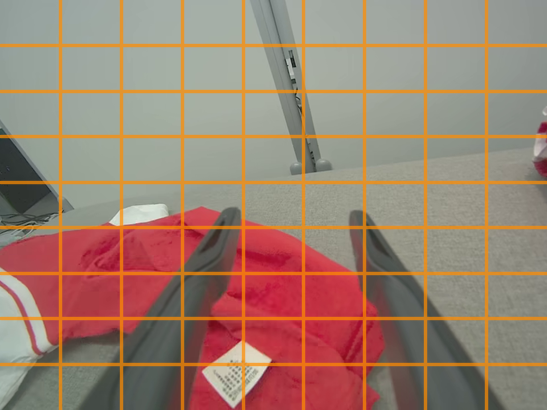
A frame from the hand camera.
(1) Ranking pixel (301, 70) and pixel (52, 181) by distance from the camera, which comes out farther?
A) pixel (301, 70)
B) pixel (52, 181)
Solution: B)
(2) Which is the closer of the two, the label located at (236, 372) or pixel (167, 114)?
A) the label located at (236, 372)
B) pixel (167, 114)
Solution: A)
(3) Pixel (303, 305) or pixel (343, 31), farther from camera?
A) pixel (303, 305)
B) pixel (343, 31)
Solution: B)
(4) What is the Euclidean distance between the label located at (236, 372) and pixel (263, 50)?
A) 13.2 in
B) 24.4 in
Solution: B)
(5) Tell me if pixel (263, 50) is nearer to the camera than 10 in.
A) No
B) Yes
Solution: A)
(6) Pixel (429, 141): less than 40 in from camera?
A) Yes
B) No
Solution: A)
